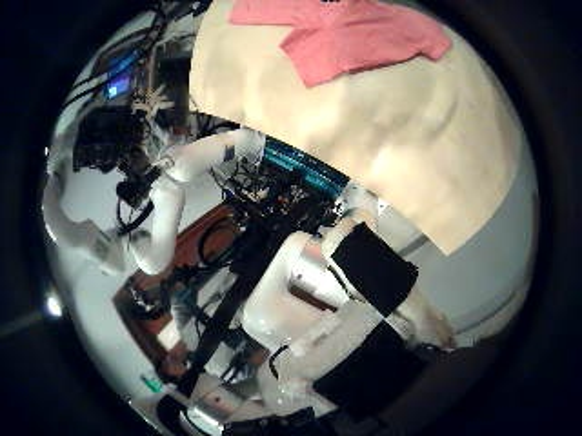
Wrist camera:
**Question:** Which is nearer to us in this shot, pixel (x=286, y=318) or pixel (x=375, y=162)?
**Answer:** pixel (x=286, y=318)

**Question:** Looking at this photo, what's the depth of pixel (x=315, y=97)? Report lengths in centimetres.
**Answer:** 25.7

**Question:** Guess how far pixel (x=308, y=146) is from the lens. Report lengths in centimetres.
**Answer:** 34.7

**Question:** Find the depth of pixel (x=319, y=100). Report lengths in centimetres.
**Answer:** 25.9

**Question:** how far away is pixel (x=381, y=186) from the camera in this shot
Report lengths in centimetres.
**Answer:** 29.9

**Question:** Tell me the distance between the camera and pixel (x=253, y=149). Report lengths in centimetres.
**Answer:** 46.4

